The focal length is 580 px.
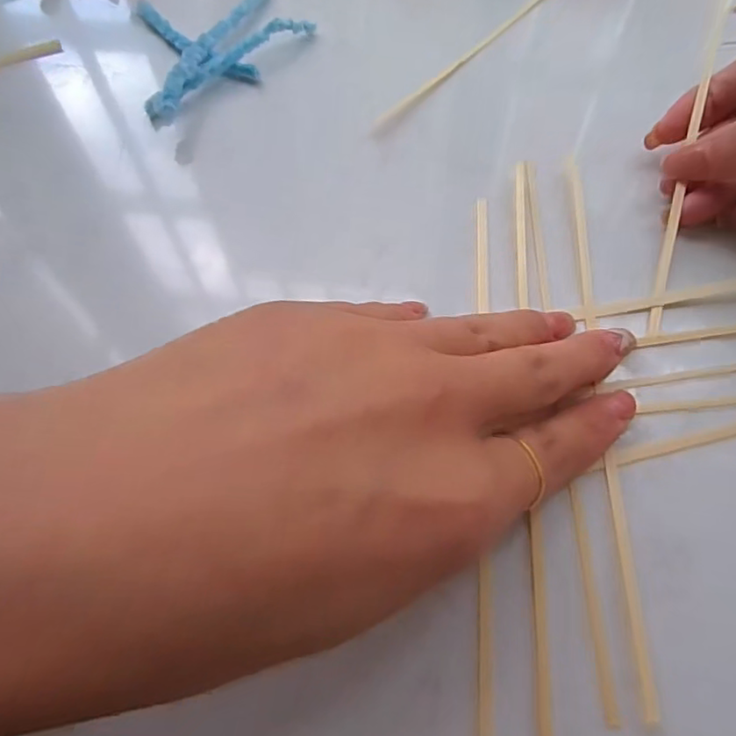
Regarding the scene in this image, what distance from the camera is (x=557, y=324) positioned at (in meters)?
0.18

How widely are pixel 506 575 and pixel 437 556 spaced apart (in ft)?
0.17

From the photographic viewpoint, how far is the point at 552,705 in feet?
0.46

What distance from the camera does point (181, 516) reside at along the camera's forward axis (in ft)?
0.30

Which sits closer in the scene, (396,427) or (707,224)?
(396,427)

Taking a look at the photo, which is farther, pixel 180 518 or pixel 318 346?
pixel 318 346

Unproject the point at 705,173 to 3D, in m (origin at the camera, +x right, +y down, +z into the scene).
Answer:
(0.114, -0.066, 0.186)

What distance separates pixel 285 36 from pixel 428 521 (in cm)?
22.9

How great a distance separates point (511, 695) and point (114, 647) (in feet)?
0.32

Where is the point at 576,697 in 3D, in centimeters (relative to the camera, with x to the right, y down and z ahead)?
(4.8, 7.4, 14.2)

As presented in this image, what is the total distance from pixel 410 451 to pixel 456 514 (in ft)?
0.04

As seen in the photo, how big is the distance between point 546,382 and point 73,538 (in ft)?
0.36

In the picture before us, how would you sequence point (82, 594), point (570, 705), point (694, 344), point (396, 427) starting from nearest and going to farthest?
point (82, 594)
point (396, 427)
point (570, 705)
point (694, 344)

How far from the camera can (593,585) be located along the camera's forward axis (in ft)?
0.50

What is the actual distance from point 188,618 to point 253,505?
1.8 centimetres

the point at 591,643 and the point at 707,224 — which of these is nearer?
the point at 591,643

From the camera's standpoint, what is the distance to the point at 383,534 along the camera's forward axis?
104 mm

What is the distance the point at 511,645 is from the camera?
0.482 feet

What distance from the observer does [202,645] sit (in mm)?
94

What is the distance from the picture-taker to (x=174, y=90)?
0.22 m

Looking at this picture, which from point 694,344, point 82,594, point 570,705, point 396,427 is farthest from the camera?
point 694,344

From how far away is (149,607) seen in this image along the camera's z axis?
3.45 inches

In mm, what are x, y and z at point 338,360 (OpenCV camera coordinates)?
(-6, -2, 115)
